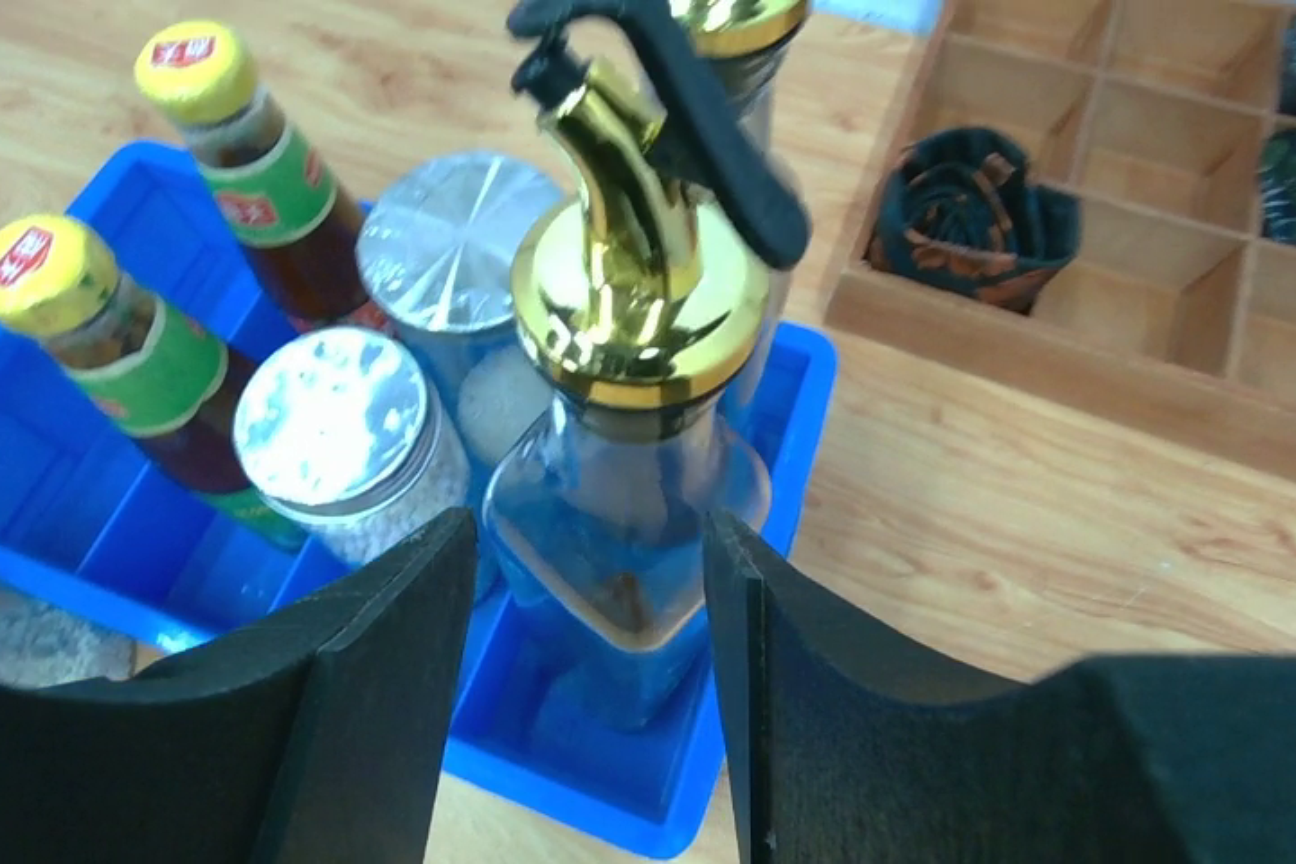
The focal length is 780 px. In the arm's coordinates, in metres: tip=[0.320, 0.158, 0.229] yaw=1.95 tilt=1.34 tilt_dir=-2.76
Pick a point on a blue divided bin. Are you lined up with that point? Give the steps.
Blue divided bin: at (6, 481)
Going straight down, the gripper lands at: (617, 695)
Gap right in the picture: about -0.273 m
Gap up in the picture: about 0.085 m
Picture right, in the arm's axes = (cos(yaw), sin(yaw)) = (cos(1.95), sin(1.95)) = (-0.370, 0.929)
Picture up, in the arm's axes = (-sin(yaw), cos(yaw)) = (-0.929, -0.370)
Move = gap right * picture right + gap up * picture up = -0.273 * (-0.370, 0.929) + 0.085 * (-0.929, -0.370) = (0.022, -0.285) m
New position = tip + move = (0.320, 0.158) + (0.022, -0.285) = (0.342, -0.127) m
Length of the move = sqrt(0.022^2 + (-0.285)^2) = 0.286 m
Lined up (within 0.02 m)? 0.286 >= 0.02, so no
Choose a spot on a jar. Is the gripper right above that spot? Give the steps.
Jar: at (346, 441)
Going straight down, the gripper lands at: (617, 695)
Gap right in the picture: about -0.072 m
Gap up in the picture: about 0.045 m
Picture right, in the arm's axes = (cos(yaw), sin(yaw)) = (cos(1.95), sin(1.95)) = (-0.370, 0.929)
Picture up, in the arm's axes = (-sin(yaw), cos(yaw)) = (-0.929, -0.370)
Move = gap right * picture right + gap up * picture up = -0.072 * (-0.370, 0.929) + 0.045 * (-0.929, -0.370) = (-0.015, -0.084) m
New position = tip + move = (0.320, 0.158) + (-0.015, -0.084) = (0.305, 0.074) m
Length of the move = sqrt((-0.015)^2 + (-0.084)^2) = 0.085 m
Lined up (within 0.02 m)? 0.085 >= 0.02, so no
